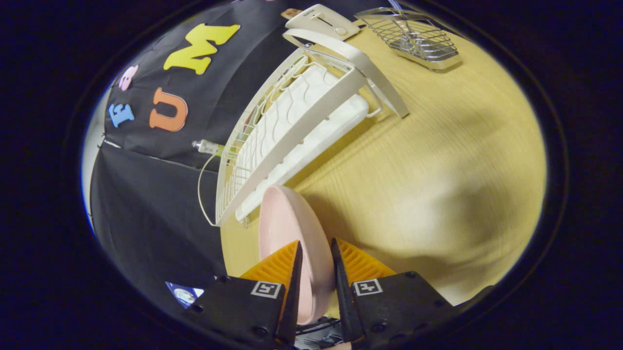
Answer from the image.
Input: Please identify which of the spot at pixel (x=418, y=219) and the spot at pixel (x=341, y=191) is nearest the camera.
Output: spot at pixel (x=418, y=219)
Input: From the camera, how far is the spot at pixel (x=417, y=230)? I need it in centimeters. Number only.
Output: 11.4
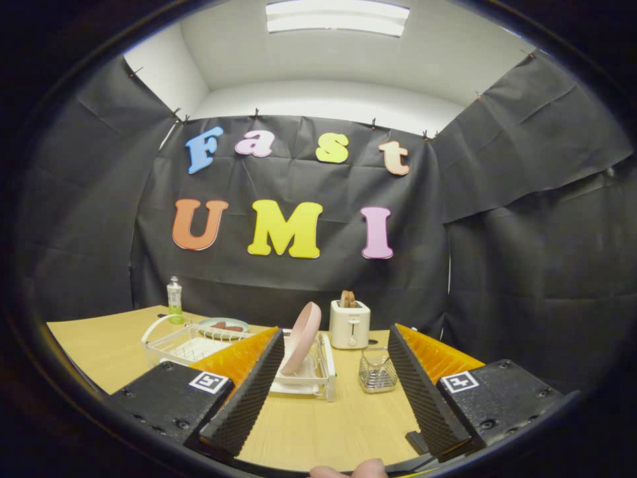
Input: Please identify which of the white tray at (x=186, y=342) and the small bottle at (x=174, y=302) is nearest the camera.
Output: white tray
Input: From the camera, how far is the spot at pixel (x=415, y=178)? I need it in centimeters. Number only.
Output: 113.2
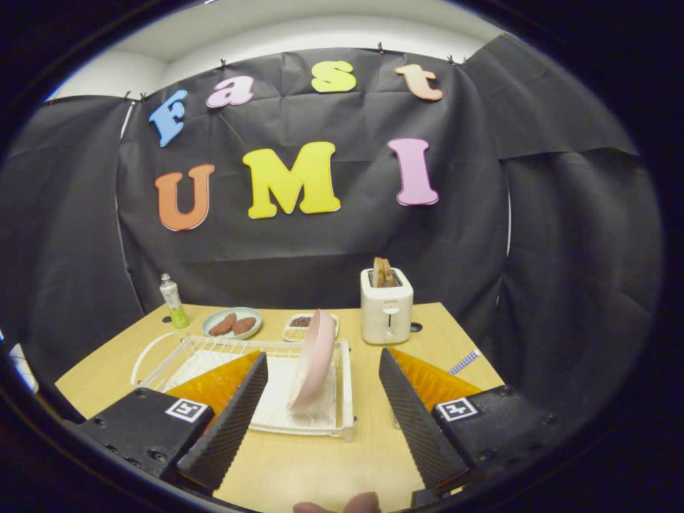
Input: Please identify which of the green-rimmed dish at (x=231, y=323) and the white toaster at (x=386, y=306) is nearest the camera.
Output: white toaster
Input: From the camera, how far is the spot at pixel (x=247, y=217)? I need it in centimeters. Number only.
Output: 80.8
